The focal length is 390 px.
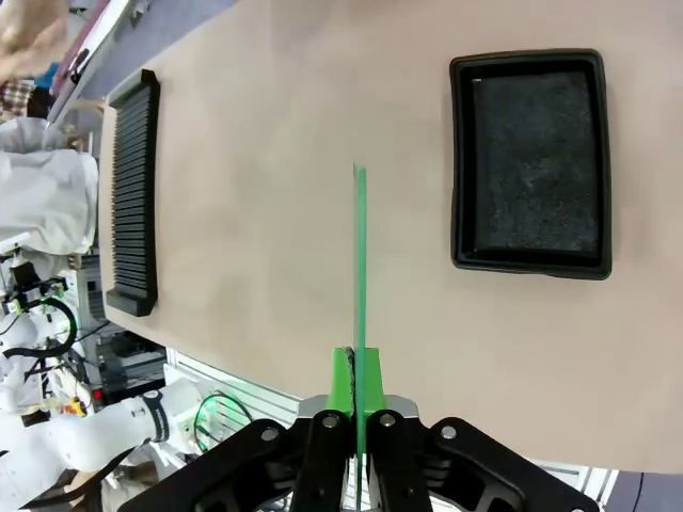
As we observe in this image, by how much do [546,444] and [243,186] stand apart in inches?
19.21

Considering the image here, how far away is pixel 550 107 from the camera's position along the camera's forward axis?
280 millimetres

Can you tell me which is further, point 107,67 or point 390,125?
point 107,67

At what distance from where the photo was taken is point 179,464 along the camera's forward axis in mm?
933

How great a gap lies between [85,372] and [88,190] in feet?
3.04

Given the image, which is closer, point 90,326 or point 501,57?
point 501,57

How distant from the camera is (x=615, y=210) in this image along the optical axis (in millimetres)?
269

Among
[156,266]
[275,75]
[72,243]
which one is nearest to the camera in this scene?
[275,75]

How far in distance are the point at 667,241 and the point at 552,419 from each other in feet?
0.64

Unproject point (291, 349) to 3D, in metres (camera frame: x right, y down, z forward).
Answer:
(-0.067, 0.111, 0.489)

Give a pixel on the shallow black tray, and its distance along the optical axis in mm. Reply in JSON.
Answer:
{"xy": [530, 160], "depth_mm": 296}

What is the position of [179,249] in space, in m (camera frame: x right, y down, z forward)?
(-0.283, -0.026, 0.626)

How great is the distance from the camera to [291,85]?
0.46m

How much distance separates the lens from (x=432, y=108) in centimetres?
35.6

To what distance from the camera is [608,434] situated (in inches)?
10.81

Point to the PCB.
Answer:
[360,257]

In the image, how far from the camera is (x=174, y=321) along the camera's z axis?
2.149 feet

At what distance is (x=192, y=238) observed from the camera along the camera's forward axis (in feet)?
1.96

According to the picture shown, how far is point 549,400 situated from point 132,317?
2.655ft
